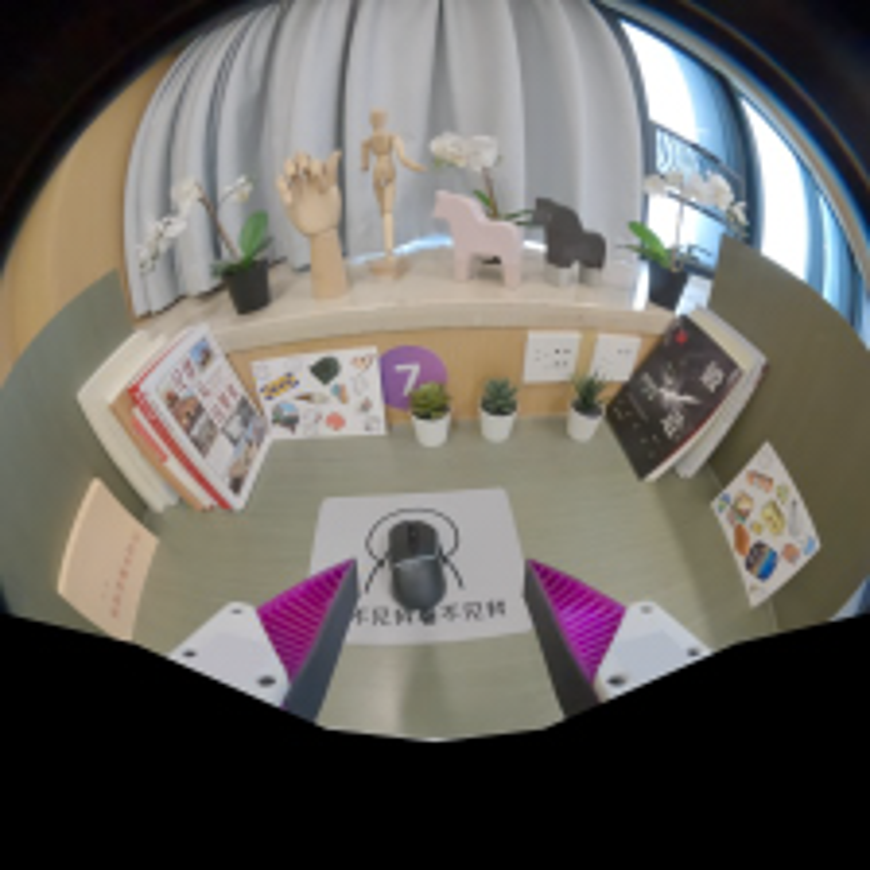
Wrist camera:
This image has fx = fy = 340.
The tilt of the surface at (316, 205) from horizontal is 84 degrees.
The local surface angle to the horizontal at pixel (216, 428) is 77 degrees.
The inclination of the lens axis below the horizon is 42 degrees.
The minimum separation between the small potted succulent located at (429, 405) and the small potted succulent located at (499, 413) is 4.8 centimetres.
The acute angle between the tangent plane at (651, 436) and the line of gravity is 26 degrees.
